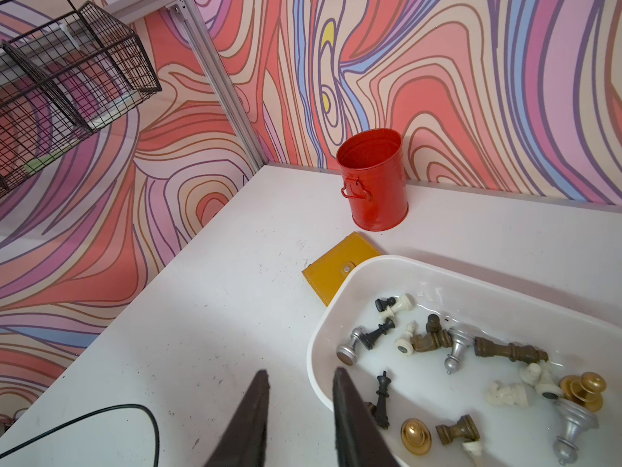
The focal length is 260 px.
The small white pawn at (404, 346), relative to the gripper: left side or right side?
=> right
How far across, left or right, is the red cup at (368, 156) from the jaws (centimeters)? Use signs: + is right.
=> 10.7
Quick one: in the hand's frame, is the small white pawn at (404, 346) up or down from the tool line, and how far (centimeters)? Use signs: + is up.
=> -14.7
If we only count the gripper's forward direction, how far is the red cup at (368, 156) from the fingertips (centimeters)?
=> 38.1
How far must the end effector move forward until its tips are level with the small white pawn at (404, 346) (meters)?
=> 0.146
